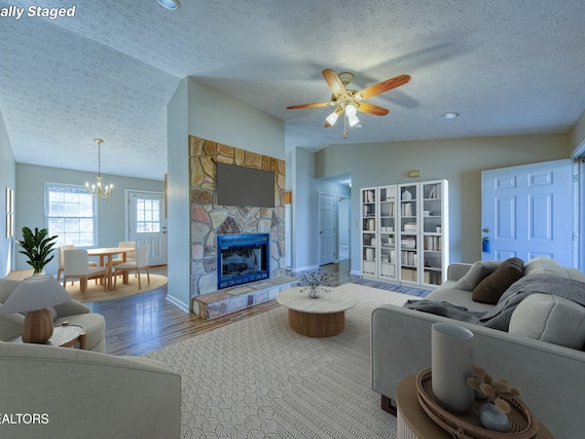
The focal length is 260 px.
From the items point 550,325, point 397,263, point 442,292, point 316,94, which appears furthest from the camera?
point 397,263

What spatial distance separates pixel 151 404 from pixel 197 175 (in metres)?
2.74

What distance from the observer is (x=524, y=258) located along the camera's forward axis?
363 centimetres

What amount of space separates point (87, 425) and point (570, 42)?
3586 mm

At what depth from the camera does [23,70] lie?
281cm

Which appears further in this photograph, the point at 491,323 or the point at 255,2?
the point at 255,2

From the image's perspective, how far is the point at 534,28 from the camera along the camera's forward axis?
6.04 ft

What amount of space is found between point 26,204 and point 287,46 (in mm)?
6613

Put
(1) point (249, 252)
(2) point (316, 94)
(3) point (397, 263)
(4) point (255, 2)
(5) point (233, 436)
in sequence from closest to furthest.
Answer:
(5) point (233, 436) < (4) point (255, 2) < (2) point (316, 94) < (1) point (249, 252) < (3) point (397, 263)

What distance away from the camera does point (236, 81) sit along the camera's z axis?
324cm

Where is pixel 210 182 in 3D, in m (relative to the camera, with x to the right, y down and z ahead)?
(-1.14, -0.51, 3.52)

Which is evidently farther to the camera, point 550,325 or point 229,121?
point 229,121

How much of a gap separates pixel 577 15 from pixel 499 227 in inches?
114

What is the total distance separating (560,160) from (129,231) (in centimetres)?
839

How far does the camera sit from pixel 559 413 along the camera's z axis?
3.59ft

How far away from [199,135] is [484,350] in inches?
138

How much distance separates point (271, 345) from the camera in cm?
246

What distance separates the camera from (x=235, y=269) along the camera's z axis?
3.94 meters

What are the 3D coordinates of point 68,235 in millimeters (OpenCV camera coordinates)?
(-5266, 383, 5878)

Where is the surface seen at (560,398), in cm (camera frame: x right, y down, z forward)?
(110, 73, 109)

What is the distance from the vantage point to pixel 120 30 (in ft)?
7.53

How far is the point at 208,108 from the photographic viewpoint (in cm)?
347
